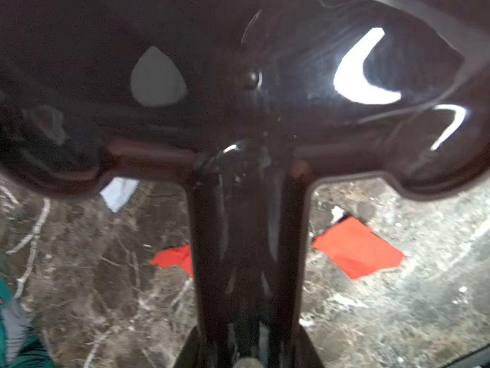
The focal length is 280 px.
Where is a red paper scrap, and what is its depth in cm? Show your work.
Pixel: (353, 247)
Endpoints: (342, 270), (373, 233)
Size in the image = √((373 - 342)² + (270 - 233)²) = 48 px
Physical size ≈ 4.1 cm
Distance = focal length · physical size / size in the image = 280 · 4.1 / 48 = 23.9 cm
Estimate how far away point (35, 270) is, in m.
0.423
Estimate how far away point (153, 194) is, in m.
0.316
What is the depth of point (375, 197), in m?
0.231
